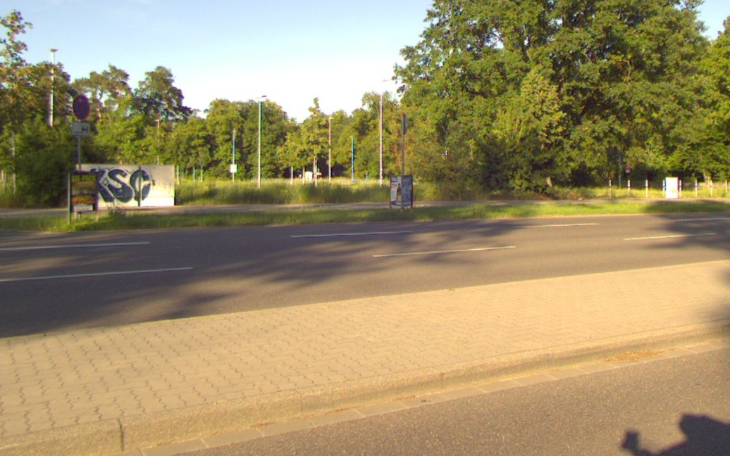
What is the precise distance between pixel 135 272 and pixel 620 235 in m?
9.42

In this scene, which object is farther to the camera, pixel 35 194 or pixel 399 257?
pixel 35 194

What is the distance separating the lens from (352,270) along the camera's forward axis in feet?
30.8

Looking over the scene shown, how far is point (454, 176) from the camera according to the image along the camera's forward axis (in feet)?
105

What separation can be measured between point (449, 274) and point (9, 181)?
18.1 meters

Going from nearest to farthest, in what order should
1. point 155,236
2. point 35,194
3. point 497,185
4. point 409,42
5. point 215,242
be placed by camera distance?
1. point 215,242
2. point 155,236
3. point 35,194
4. point 497,185
5. point 409,42

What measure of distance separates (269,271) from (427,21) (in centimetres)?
4374

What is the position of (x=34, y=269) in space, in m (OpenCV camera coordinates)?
(-4.36, 0.52, 9.28)

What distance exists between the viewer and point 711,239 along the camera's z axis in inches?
519

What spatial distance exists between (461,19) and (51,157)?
31527mm

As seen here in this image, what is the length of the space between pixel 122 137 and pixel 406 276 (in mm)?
38306

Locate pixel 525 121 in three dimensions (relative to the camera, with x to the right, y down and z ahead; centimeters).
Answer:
(783, -500, 3342)

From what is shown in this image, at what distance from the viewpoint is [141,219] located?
16.4 meters

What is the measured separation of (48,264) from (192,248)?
241cm

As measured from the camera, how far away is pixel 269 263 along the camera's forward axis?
9.89 meters

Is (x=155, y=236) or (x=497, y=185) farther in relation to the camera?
(x=497, y=185)

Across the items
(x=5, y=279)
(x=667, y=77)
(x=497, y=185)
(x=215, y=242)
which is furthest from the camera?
(x=667, y=77)

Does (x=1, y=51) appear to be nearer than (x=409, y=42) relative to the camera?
Yes

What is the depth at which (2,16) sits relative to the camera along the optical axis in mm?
22681

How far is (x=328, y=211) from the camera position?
19.9 meters

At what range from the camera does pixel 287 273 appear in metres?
9.00

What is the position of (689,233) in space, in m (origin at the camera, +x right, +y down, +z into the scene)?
(6.68, 0.11, 14.30)

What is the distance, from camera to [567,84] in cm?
4731
